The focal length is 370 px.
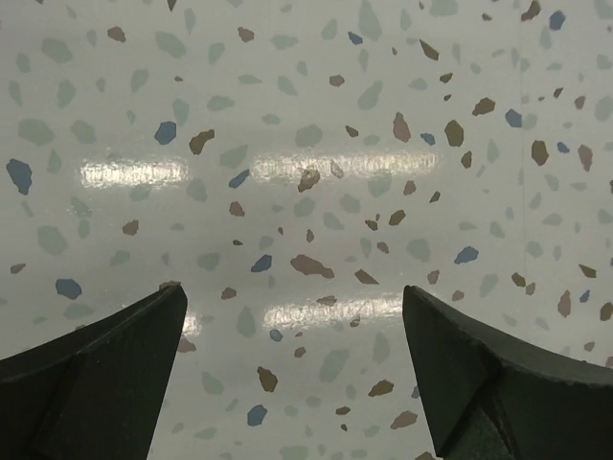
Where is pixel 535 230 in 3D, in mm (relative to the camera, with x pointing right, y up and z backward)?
(169, 2, -281)

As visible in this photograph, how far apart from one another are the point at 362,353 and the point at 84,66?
258 millimetres

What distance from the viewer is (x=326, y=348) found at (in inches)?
10.17

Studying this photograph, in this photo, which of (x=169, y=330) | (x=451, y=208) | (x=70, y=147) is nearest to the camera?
(x=169, y=330)

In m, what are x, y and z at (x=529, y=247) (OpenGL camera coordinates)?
(0.164, -0.011, -0.281)

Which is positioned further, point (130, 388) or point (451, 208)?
point (451, 208)

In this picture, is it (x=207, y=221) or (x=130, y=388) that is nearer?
(x=130, y=388)

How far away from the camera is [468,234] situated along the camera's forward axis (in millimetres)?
272

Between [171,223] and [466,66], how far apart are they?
0.23 meters

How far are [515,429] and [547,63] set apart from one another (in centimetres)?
29.8

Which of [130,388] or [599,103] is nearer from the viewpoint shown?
[130,388]

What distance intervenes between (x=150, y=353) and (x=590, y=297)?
0.32 m

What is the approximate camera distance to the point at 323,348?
258 mm

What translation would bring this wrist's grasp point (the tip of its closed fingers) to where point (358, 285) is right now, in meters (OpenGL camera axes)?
(0.040, -0.012, -0.112)

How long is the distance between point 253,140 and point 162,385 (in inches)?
6.44

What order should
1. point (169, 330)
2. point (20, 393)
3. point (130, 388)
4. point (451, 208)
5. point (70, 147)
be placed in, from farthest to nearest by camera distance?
point (451, 208), point (70, 147), point (169, 330), point (130, 388), point (20, 393)

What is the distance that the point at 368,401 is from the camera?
0.870ft

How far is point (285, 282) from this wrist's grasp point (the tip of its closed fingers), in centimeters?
10.4

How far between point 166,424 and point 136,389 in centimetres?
16.5

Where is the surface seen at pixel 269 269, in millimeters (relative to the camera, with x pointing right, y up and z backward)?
(-29, -24, -249)

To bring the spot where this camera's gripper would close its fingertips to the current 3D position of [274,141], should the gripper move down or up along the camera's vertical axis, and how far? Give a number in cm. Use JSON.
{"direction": "up", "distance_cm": 8.5}

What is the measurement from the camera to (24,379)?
2.58 inches

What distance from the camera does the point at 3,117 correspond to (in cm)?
22.0

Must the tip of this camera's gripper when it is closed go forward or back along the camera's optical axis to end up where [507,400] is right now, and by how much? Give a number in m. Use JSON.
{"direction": "back", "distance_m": 0.077}

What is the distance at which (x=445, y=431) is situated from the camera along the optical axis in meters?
0.10

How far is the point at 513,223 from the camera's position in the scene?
0.28 meters

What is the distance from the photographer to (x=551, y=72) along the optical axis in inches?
10.89
